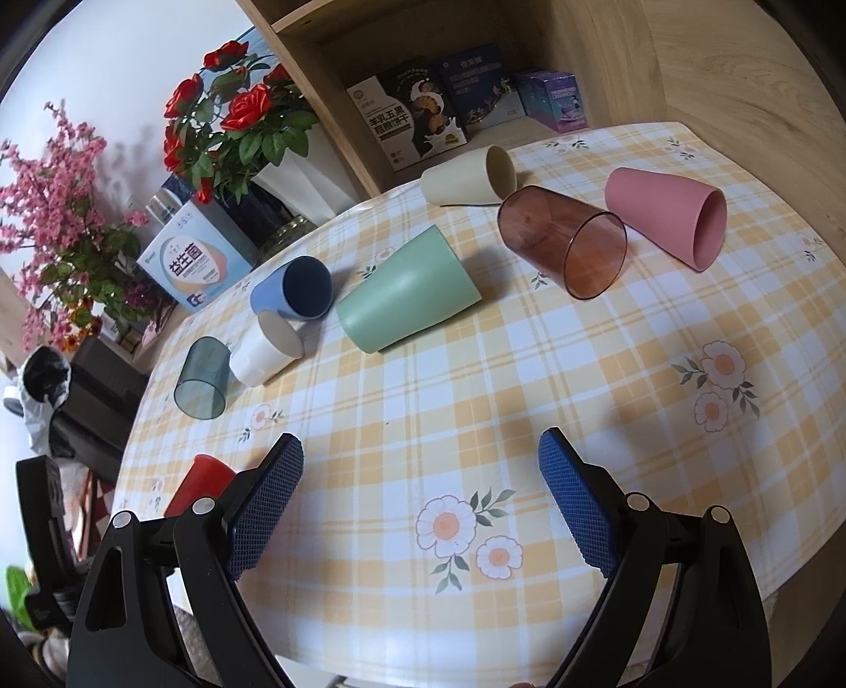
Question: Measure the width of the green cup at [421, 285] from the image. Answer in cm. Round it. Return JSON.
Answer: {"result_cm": 6}

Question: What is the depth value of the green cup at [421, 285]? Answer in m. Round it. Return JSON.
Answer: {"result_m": 0.23}

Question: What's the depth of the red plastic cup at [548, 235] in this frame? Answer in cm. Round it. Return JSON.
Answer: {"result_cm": 20}

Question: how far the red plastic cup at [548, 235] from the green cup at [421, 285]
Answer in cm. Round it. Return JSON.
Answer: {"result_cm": 10}

